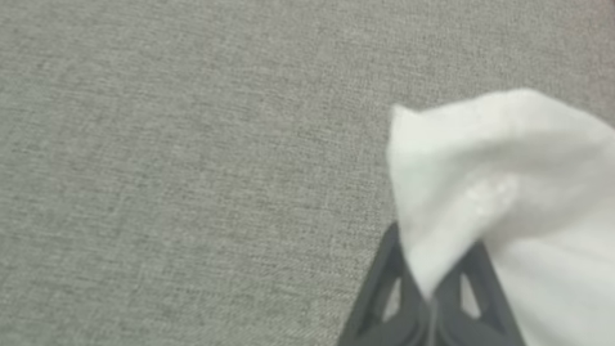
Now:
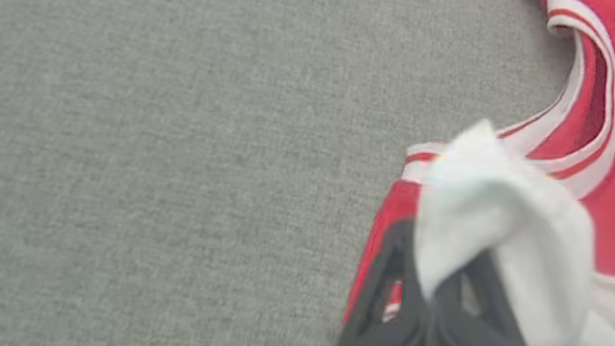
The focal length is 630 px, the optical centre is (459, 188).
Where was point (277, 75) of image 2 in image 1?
[232, 185]
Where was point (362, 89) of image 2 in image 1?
[346, 196]
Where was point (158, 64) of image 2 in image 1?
[74, 181]
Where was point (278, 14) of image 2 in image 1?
[241, 102]
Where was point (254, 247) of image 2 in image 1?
out of view
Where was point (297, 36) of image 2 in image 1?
[264, 130]
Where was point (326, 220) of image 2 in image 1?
out of view
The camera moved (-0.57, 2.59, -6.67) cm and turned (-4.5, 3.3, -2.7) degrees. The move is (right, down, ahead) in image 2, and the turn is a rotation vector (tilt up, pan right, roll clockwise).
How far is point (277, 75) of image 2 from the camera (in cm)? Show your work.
Same point in image 1: (232, 185)
Lens distortion: small
Without the rotation = (232, 185) rotated by (4.5, -3.3, 2.7) degrees = (191, 123)
Shift in x = 191 - 277 = -86 px
Pixels from centre = 191 - 459 = -268 px
Depth = (focal length * move right - pixels from centre * move ahead) / shift = (630 * (-0.57) - (-268) * (-6.67)) / (-86) = (-359.1 - 1787.56) / (-86) = -2146.66 / (-86) = 25.0 cm
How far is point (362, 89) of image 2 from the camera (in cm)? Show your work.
Same point in image 1: (346, 196)
Lens distortion: small
Without the rotation = (346, 196) rotated by (4.5, -3.3, 2.7) degrees = (309, 140)
Shift in x = 309 - 362 = -53 px
Pixels from centre = 309 - 459 = -150 px
Depth = (focal length * move right - pixels from centre * move ahead) / shift = (630 * (-0.57) - (-150) * (-6.67)) / (-53) = (-359.1 - 1000.5) / (-53) = -1359.6 / (-53) = 25.7 cm
